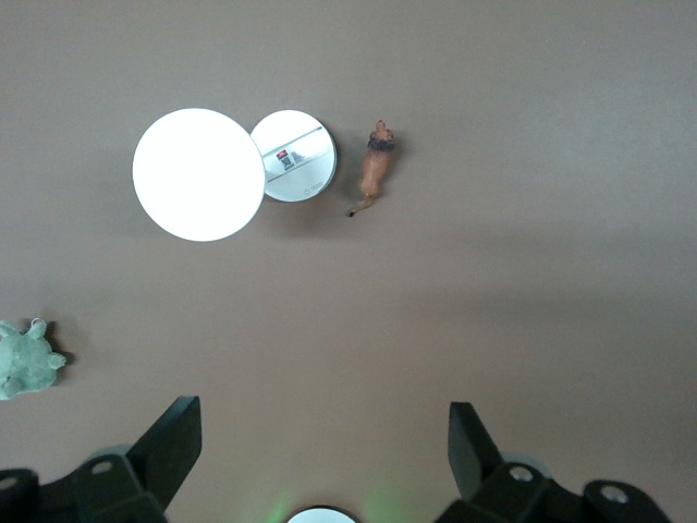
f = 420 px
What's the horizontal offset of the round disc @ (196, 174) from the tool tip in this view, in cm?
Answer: left 13.0 cm
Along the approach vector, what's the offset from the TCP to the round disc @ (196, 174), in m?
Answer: ~0.226 m
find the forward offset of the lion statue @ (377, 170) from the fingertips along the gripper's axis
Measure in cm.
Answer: ~38.4 cm
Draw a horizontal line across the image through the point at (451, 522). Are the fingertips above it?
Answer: yes
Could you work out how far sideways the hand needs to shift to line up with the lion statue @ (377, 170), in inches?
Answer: right 1.6 in
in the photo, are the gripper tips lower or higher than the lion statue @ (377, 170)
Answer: lower
